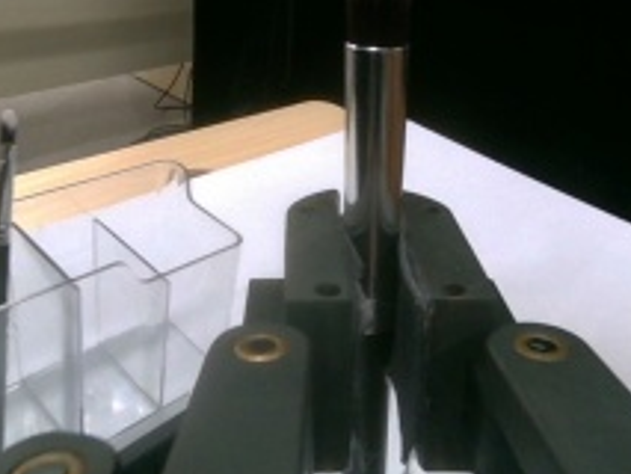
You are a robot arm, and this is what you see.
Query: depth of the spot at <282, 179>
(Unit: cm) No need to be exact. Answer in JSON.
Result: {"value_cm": 53}
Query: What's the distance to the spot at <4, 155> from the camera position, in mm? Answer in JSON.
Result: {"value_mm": 254}
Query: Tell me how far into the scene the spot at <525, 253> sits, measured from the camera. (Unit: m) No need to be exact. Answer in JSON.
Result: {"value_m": 0.50}
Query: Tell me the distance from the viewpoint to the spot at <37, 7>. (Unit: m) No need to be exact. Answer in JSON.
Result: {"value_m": 1.48}
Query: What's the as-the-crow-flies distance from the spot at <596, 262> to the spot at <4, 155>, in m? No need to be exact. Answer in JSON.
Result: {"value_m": 0.43}
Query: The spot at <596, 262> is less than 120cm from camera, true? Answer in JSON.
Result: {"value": true}
